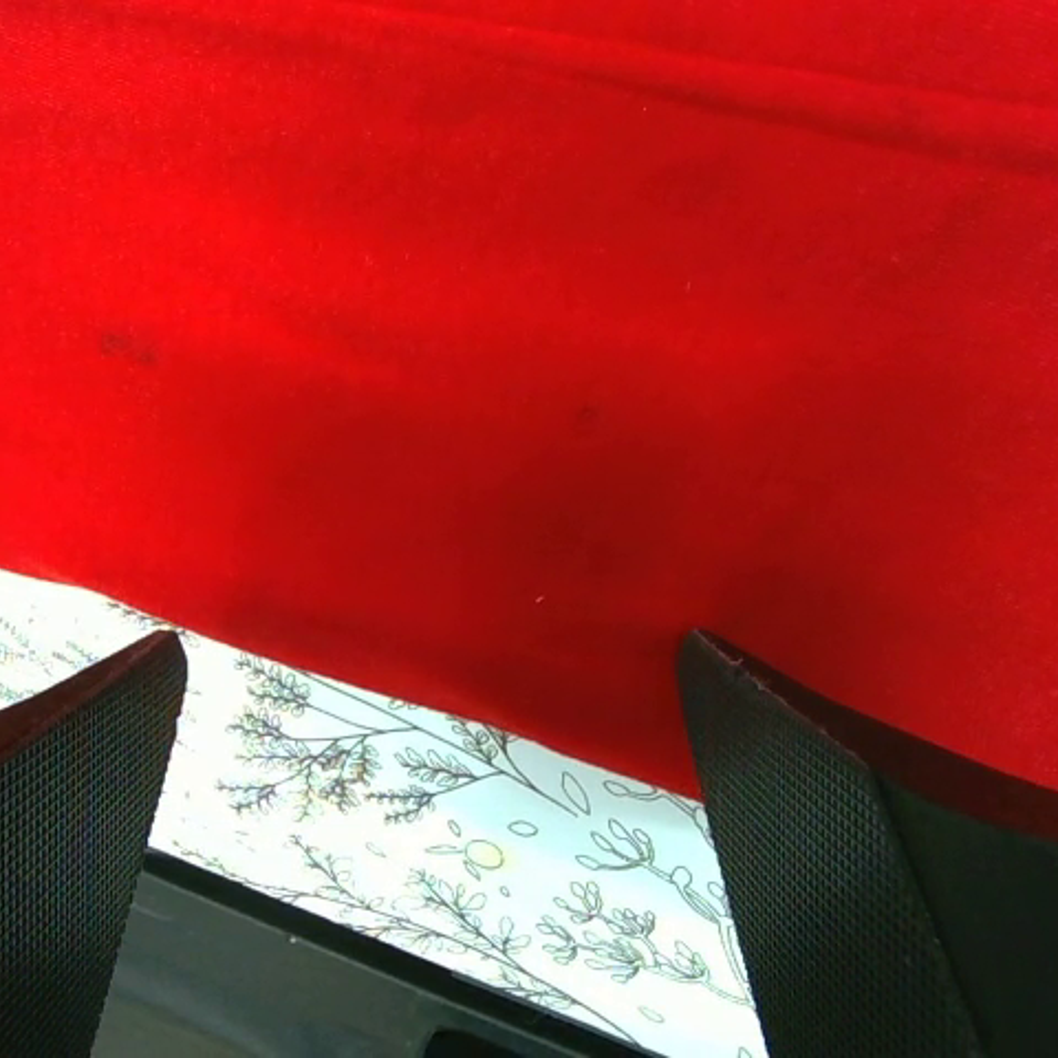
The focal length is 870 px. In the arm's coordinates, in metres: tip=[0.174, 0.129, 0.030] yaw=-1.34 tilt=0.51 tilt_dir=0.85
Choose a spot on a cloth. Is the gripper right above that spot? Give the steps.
Cloth: at (448, 353)
Going straight down, the gripper lands at: (457, 601)
Error right in the image ≈ -0.002 m
Error up in the image ≈ 0.047 m
Image right, in the arm's axes = (cos(yaw), sin(yaw)) = (cos(-1.34), sin(-1.34)) = (0.229, -0.973)
Image up, in the arm's axes = (-sin(yaw), cos(yaw)) = (0.973, 0.229)
Move = error right × image right + error up × image up = -0.002 × (0.229, -0.973) + 0.047 × (0.973, 0.229) = (0.045, 0.013) m
Target = tip + move = (0.174, 0.129) + (0.045, 0.013) = (0.219, 0.142) m
Length of the move = √(0.045² + 0.013²) = 0.047 m
Lined up (within 0.02 m)? 0.047 ≥ 0.02, so no
